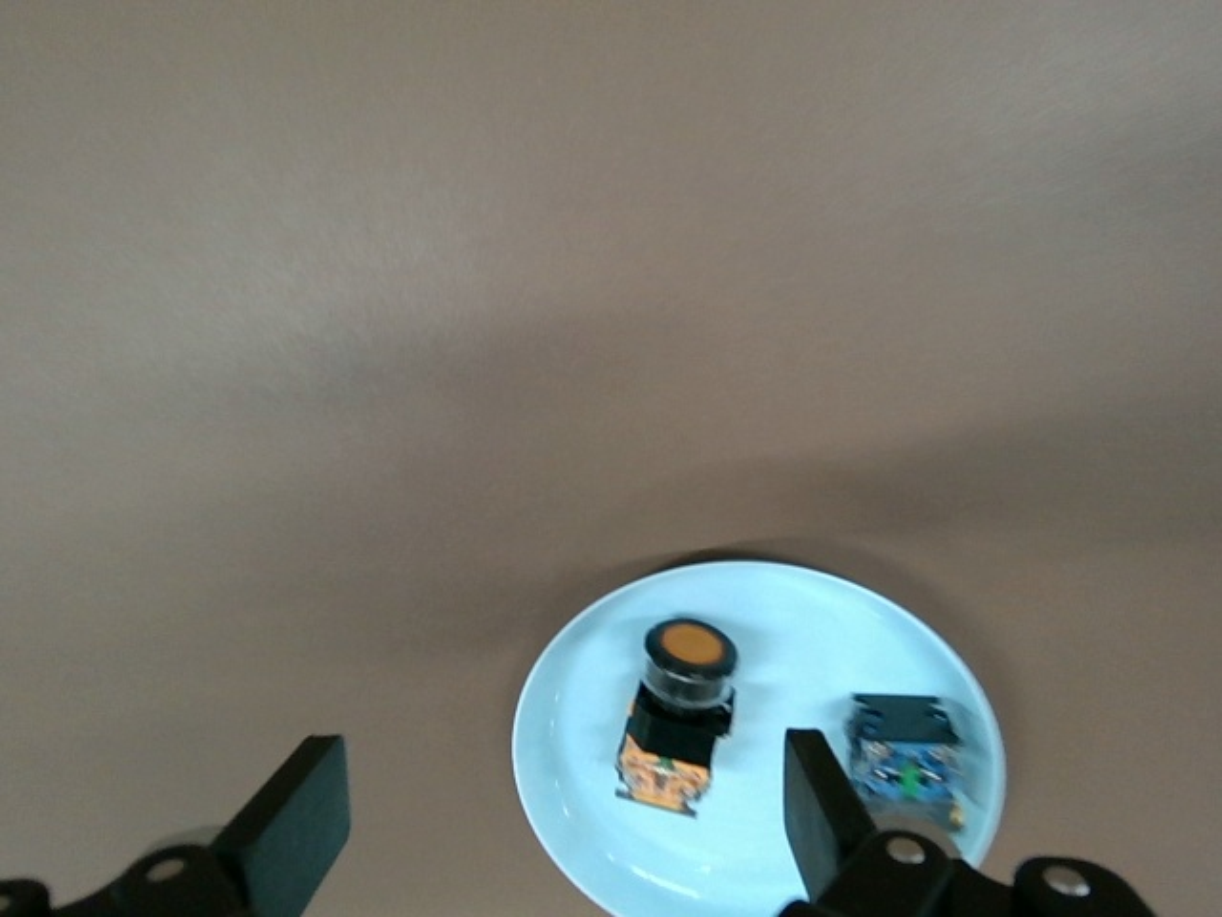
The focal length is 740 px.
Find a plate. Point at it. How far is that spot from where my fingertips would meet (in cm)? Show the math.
Where the fingertips would meet: at (570, 746), depth ≈ 16.4 cm
Plate: at (821, 640), depth ≈ 27.9 cm
Forward = object depth - fingertip depth = 27.9 - 16.4 = 11.5 cm
Right of the fingertips ≈ 8.8 cm
Down from the fingertips ≈ 0.4 cm
Distance = sqrt(forward^2 + right^2 + down^2) = sqrt(11.5^2 + 8.8^2 + 0.4^2) = 14.5 cm
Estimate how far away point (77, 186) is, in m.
0.274
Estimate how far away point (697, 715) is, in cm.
26.8
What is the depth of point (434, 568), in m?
0.299
